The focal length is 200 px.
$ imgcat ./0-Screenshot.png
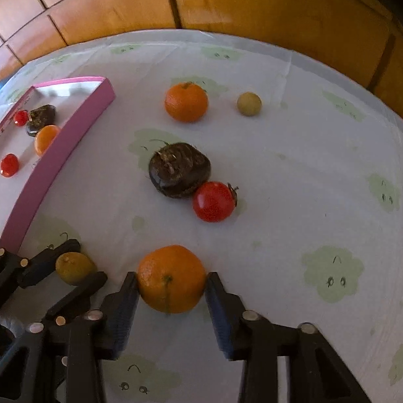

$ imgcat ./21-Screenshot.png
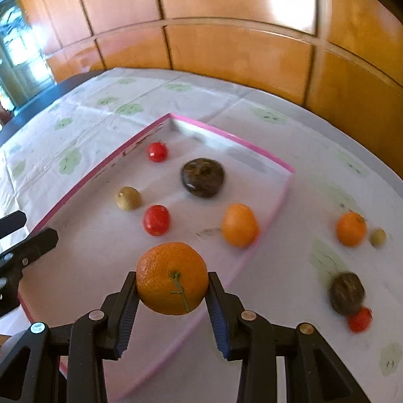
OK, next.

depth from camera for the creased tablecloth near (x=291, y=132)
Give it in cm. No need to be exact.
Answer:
I'd estimate 26 cm.
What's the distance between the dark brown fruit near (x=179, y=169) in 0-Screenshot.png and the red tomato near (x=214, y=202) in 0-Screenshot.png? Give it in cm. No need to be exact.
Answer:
Estimated: 3 cm.
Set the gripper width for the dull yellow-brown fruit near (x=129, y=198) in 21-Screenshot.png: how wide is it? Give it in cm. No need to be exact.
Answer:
Probably around 3 cm.
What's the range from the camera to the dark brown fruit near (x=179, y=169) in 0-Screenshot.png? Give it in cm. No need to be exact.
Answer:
Maybe 13 cm.
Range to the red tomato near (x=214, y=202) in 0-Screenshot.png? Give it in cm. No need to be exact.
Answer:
13 cm, roughly.
